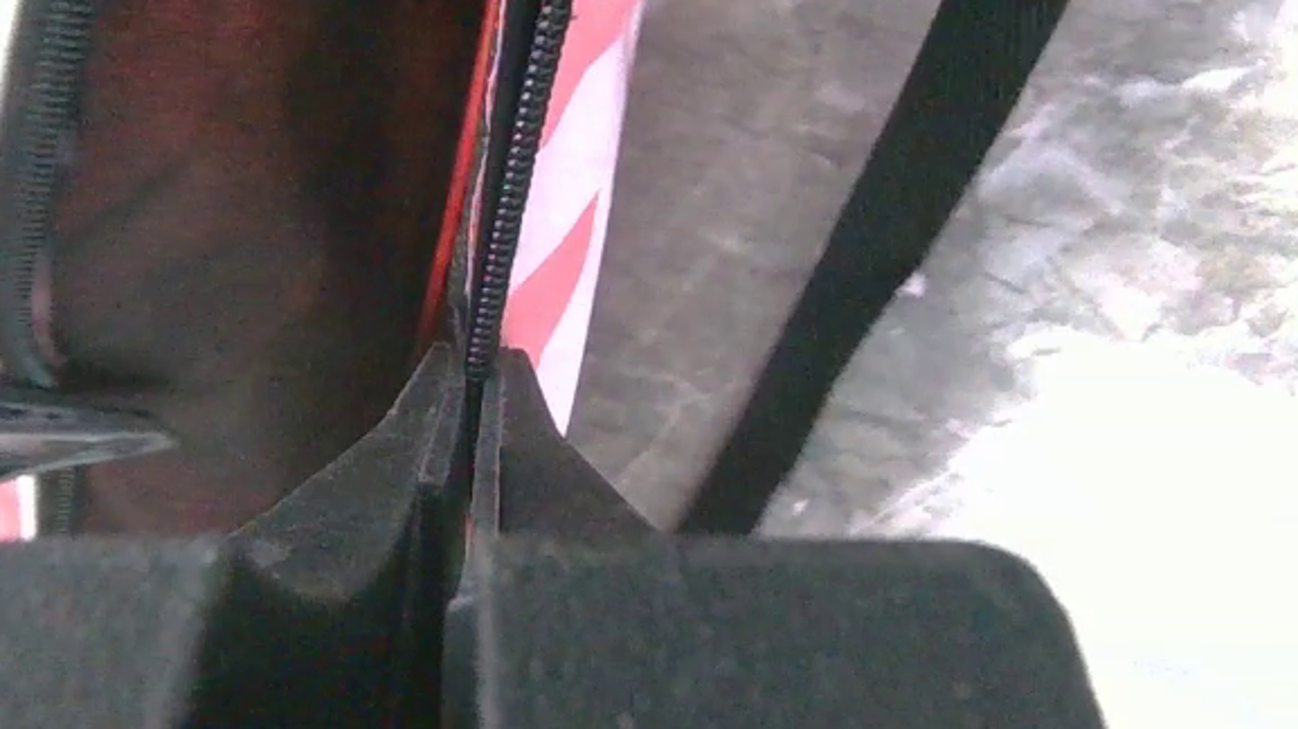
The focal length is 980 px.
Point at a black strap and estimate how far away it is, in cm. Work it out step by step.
Location: (986, 30)
Edges: (900, 99), (993, 143)
Span in pixels = √((993 - 900)² + (143 - 99)²) = 103 px
True span ≈ 2.1 cm
Distance from the camera = focal length × true span / span in pixels = 980 × 2.1 / 103 = 20.0 cm
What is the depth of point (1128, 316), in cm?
17.5
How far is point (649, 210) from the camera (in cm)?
26.2
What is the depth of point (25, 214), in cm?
14.1
